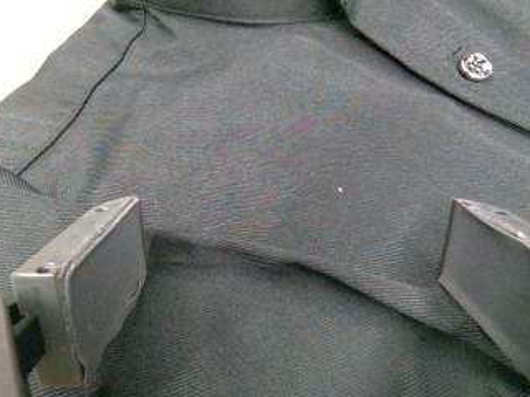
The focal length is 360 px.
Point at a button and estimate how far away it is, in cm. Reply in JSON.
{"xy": [477, 66], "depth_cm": 13.1}
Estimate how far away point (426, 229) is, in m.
0.094
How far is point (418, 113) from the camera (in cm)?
12.2
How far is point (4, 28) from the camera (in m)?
0.151
